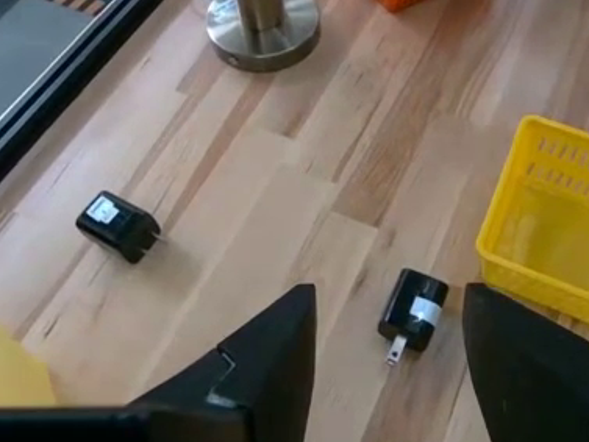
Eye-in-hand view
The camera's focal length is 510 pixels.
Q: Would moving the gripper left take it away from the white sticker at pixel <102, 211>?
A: No.
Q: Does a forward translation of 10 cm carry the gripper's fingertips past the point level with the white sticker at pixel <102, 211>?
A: No.
